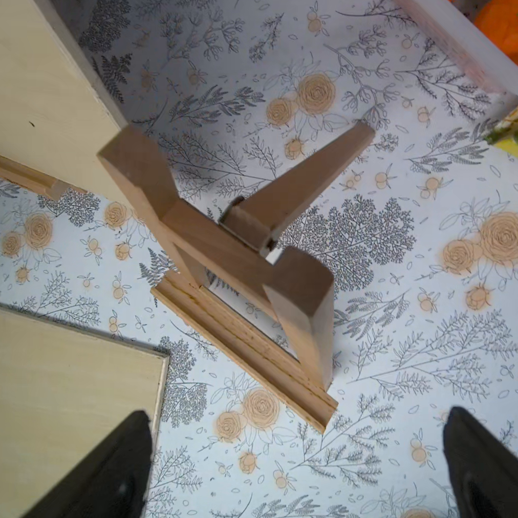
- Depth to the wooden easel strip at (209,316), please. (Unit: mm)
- Roughly 309 mm from the viewpoint.
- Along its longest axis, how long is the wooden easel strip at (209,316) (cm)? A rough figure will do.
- 19 cm or so.
